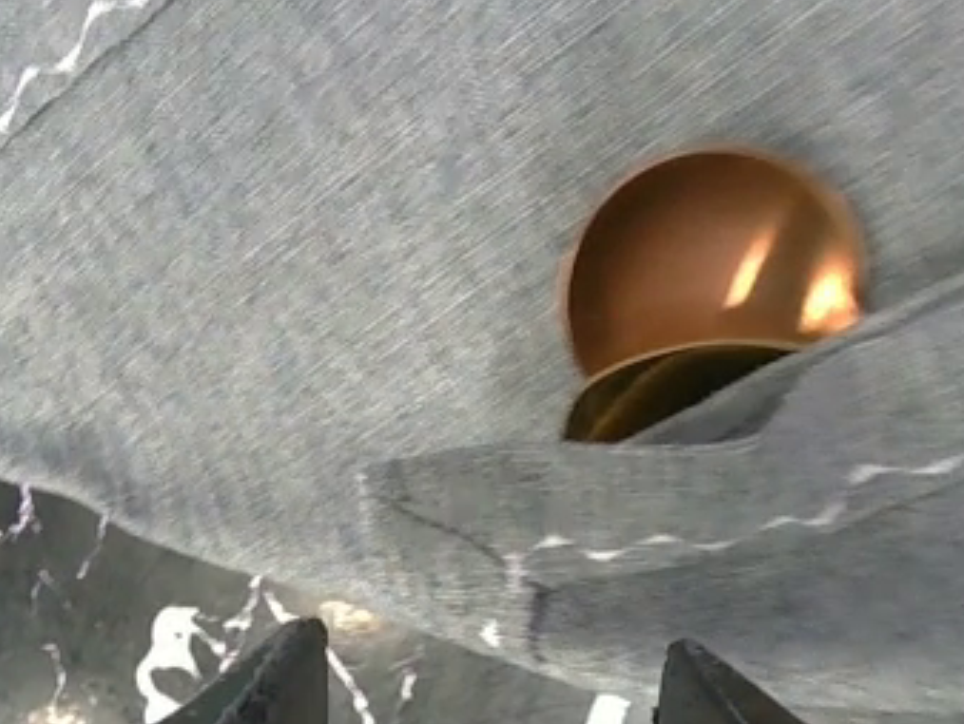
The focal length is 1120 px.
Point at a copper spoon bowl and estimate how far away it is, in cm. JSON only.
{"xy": [720, 246], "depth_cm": 18.5}
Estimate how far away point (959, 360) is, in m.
0.171
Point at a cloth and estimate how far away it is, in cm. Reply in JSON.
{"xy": [186, 238], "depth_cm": 23.3}
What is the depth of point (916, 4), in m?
0.177
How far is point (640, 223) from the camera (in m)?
0.184
